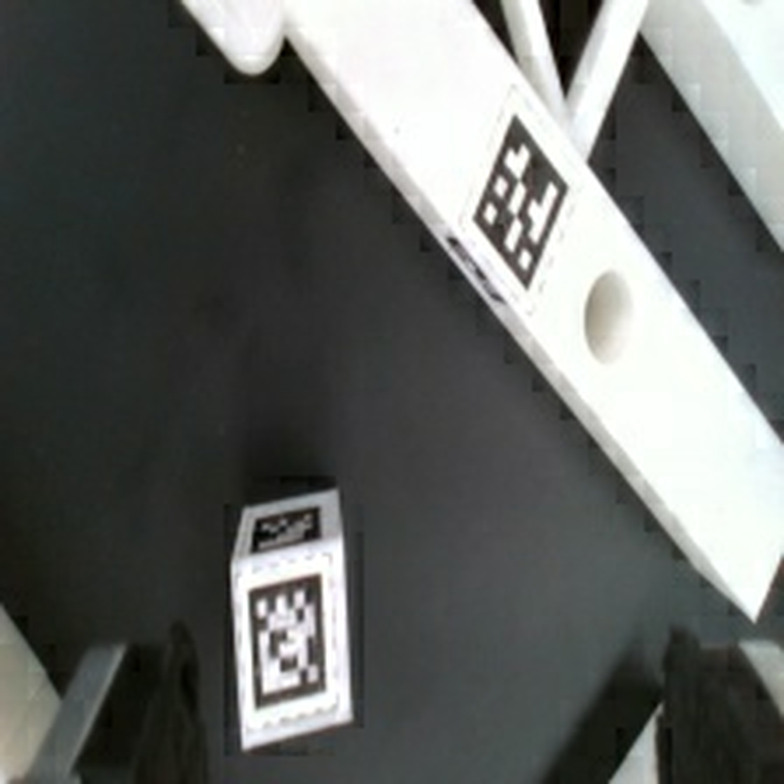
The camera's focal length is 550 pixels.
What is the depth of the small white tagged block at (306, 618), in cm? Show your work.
Physical size ≈ 2.9 cm
Edge pixels: (237, 622), (345, 616)
Size in the image = √((345 - 237)² + (622 - 616)²) = 108 px
Depth = focal length × physical size / size in the image = 550 × 2.9 / 108 = 14.8 cm
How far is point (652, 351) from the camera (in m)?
0.163
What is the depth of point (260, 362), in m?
0.174
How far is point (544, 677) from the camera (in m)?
0.199
